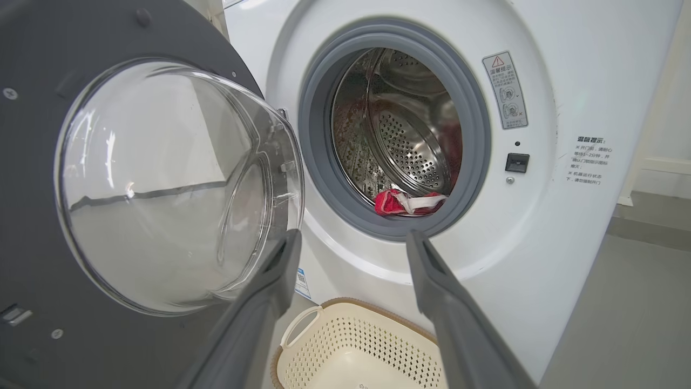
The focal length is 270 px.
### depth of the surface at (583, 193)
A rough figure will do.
268 mm

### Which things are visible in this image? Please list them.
A white washing machine with its door open, a red and white cloth, a cream basket and two dark gripper fingers are visible.

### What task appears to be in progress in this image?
Loading or unloading laundry

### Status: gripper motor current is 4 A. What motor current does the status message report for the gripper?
The reported gripper motor current is 4 A.

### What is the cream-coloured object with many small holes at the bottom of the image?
A plastic basket

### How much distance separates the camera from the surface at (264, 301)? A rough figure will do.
76 mm

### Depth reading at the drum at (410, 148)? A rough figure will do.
792 mm

